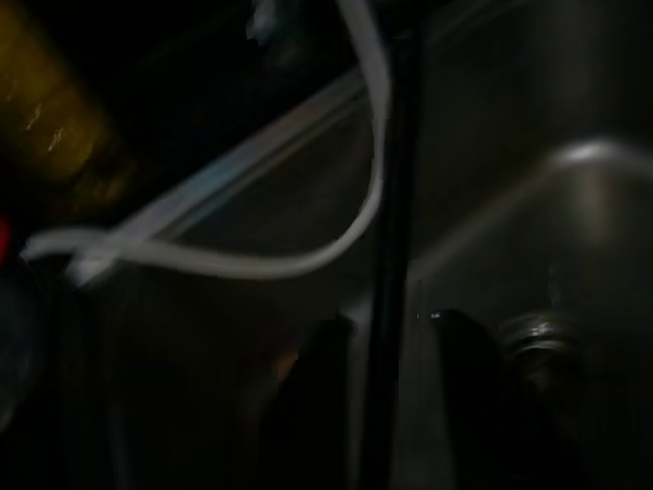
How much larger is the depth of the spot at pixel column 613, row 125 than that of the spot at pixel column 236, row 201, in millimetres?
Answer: 84
